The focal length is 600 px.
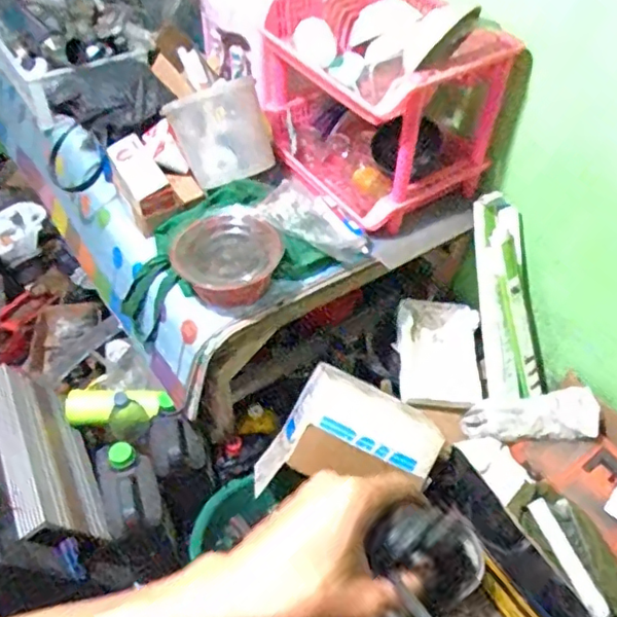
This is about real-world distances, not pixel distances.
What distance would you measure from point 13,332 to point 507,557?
1473 millimetres

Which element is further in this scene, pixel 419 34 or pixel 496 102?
pixel 496 102

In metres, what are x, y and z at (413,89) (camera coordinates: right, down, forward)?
(0.177, -0.367, 1.009)

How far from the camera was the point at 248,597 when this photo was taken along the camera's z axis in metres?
0.320

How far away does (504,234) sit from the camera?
127.6 centimetres

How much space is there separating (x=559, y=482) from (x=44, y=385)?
4.420 feet

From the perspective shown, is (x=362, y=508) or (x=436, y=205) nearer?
(x=362, y=508)

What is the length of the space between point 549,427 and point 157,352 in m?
0.872

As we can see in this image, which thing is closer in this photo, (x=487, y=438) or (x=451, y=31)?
(x=451, y=31)

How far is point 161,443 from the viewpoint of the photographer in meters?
1.307

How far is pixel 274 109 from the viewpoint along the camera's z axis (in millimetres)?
1436

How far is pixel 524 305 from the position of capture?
1351mm

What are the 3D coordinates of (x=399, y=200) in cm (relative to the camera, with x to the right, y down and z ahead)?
(18.4, -21.9, 121.8)

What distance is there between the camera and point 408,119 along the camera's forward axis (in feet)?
3.494

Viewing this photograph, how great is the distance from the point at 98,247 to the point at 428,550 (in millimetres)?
991

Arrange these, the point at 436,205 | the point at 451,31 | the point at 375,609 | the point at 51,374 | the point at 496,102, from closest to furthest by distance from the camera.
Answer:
the point at 375,609 < the point at 451,31 < the point at 496,102 < the point at 436,205 < the point at 51,374

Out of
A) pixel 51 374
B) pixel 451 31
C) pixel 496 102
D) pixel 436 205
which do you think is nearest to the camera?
pixel 451 31

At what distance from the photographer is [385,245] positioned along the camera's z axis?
127.0 cm

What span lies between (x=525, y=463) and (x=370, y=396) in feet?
1.291

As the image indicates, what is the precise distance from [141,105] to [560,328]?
1.052 meters

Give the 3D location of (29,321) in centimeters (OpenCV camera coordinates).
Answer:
(-84.7, 3.9, 182.5)

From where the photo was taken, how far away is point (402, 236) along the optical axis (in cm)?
129.4

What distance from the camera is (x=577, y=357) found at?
136.8cm
